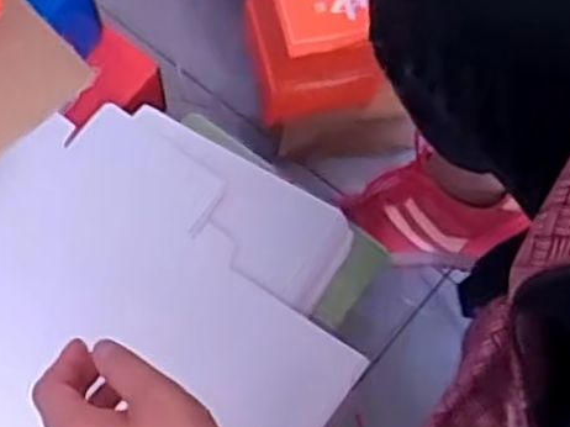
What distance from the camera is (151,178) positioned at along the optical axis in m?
0.68

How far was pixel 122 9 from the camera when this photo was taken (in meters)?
1.03

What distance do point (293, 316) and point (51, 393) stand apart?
0.906ft

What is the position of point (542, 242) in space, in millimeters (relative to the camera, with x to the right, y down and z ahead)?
(89, 11, 301)

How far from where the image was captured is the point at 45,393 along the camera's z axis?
394mm

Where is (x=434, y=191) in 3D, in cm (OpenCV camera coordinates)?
(14.0, -1.9, 80.9)

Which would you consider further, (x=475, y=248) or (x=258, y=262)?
(x=475, y=248)

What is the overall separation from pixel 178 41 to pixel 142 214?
0.43m

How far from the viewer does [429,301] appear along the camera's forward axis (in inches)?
35.07

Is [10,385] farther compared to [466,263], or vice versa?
[466,263]

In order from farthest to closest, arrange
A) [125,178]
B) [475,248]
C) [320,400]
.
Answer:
[475,248] > [125,178] > [320,400]

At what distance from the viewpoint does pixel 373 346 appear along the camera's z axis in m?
0.88

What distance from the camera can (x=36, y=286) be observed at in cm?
63.8

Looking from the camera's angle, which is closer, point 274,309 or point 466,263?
point 274,309

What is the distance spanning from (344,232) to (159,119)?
178 mm

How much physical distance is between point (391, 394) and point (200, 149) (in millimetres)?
341

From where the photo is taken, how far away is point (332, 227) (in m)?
0.68

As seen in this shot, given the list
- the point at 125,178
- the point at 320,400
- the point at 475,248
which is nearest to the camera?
the point at 320,400

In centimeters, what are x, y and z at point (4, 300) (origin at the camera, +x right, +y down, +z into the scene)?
(-21.8, 6.7, 63.3)

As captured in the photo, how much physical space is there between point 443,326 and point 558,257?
604 millimetres

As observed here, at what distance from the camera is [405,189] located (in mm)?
830

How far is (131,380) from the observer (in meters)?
0.38

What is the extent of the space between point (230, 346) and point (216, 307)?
0.03m
